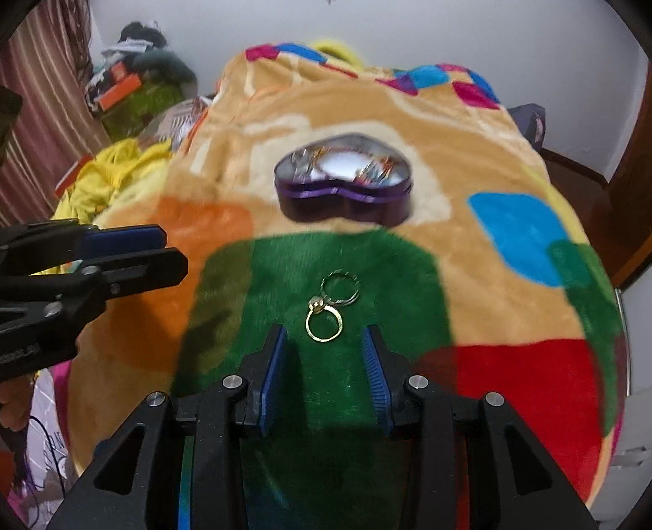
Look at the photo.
From the viewpoint, the spot at x=393, y=164 is farther than the spot at x=246, y=282 by approximately 3.4 cm.
The camera sees the spot at x=360, y=290 at a depth of 14.5 cm.
From the lens, the spot at x=366, y=425 is about 10.1 cm away.
As the crow flies, the spot at x=313, y=186 to the spot at x=393, y=164 is 7.3 cm.
From where the picture was taken, the spot at x=505, y=244 is about 15.3 cm away.
As the crow flies, the spot at x=246, y=282 to the spot at x=194, y=271 is 3.5 cm.
